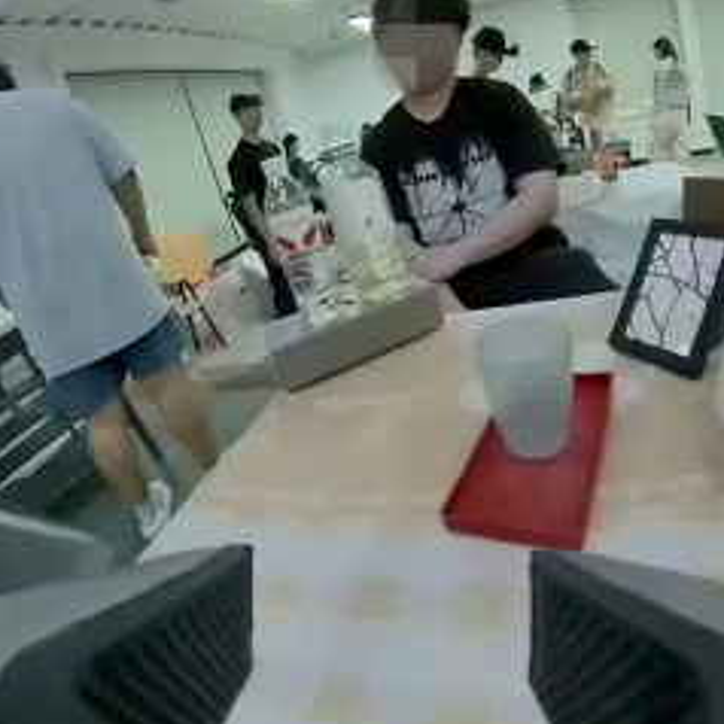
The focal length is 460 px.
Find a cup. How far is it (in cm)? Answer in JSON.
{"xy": [524, 357], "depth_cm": 34.7}
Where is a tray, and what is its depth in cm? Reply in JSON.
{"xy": [512, 500], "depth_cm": 32.1}
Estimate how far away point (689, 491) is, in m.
0.28
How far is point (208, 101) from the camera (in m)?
4.08
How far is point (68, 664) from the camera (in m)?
0.04
